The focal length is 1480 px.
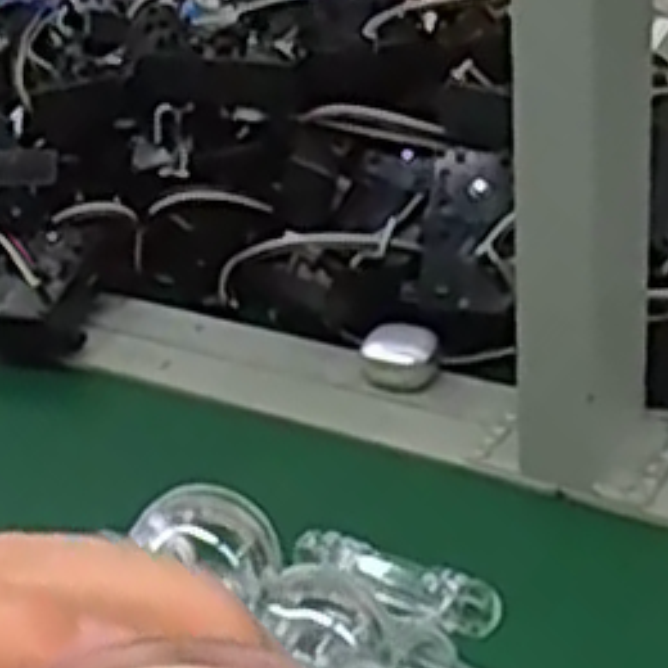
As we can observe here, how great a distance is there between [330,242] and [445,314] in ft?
0.291

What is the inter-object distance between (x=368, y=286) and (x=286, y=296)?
0.059 metres

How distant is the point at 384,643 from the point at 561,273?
0.687 ft

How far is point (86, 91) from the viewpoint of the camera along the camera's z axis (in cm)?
103.9

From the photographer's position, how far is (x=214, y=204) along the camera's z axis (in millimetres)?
966

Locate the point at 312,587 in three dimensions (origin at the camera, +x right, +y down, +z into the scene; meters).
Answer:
(-0.010, 0.108, 0.648)

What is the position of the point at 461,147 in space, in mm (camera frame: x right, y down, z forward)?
(77, -113, 897)

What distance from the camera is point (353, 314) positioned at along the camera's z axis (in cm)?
92.7

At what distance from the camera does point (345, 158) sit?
3.082ft

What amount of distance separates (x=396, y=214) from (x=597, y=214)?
0.252 m

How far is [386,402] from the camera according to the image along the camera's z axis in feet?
2.820

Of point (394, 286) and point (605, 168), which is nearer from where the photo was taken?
point (605, 168)

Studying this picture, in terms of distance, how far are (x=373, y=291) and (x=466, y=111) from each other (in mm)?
124

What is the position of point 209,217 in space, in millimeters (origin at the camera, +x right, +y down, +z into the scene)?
(-81, -76, 965)

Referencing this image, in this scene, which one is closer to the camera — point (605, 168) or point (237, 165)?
point (605, 168)

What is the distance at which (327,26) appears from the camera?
3.199 ft

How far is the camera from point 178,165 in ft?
3.221

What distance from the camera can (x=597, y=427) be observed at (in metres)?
0.765

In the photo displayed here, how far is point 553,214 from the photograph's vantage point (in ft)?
2.305

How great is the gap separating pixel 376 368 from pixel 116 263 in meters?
0.206
